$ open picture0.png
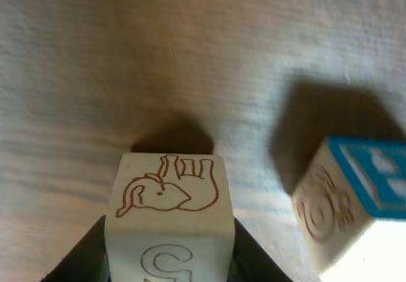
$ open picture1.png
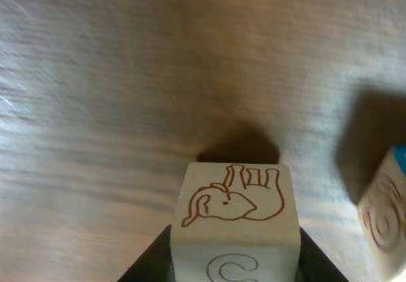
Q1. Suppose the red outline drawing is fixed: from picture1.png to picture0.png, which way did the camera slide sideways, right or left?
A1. right

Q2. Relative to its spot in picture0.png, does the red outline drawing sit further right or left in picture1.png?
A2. right

